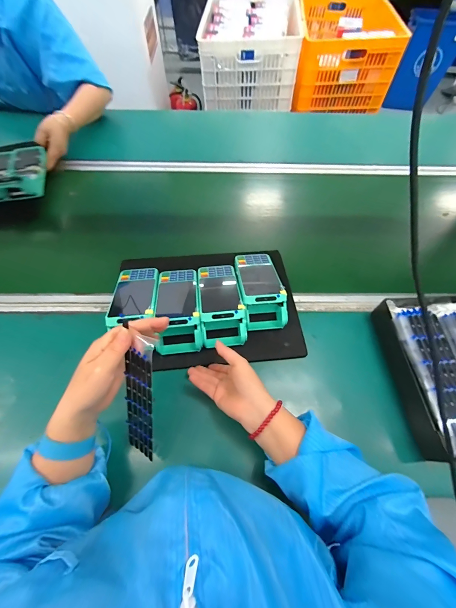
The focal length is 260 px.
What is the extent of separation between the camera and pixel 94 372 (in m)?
0.28

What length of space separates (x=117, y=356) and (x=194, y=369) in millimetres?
161

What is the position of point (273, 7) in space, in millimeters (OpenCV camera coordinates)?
(238, -1550, 1376)

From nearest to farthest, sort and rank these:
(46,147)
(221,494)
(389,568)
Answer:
(389,568) → (221,494) → (46,147)

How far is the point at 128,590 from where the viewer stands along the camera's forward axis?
19.5 cm

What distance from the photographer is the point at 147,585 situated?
195mm

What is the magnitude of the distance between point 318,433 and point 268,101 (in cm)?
153.0

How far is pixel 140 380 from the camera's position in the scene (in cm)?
31.8

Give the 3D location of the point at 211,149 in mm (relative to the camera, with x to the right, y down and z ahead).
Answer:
(-77, -749, 1271)

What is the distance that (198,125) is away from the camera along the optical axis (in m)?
1.18

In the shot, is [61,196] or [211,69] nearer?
[61,196]

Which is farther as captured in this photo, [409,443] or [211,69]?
[211,69]

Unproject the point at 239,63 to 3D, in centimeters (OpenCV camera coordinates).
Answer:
(5.1, -108.5, 118.6)

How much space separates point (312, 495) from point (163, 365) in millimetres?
279

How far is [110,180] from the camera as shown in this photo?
28.83 inches

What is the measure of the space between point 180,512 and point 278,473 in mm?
127

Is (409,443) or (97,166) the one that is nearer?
(409,443)

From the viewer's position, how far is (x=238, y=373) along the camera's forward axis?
36.1cm

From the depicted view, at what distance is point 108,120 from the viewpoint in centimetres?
93.2

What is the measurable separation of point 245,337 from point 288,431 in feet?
0.54

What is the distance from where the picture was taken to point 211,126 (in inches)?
47.67

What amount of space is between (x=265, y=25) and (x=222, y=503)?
1.87 metres

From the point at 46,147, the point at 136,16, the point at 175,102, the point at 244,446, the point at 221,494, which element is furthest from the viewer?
the point at 175,102
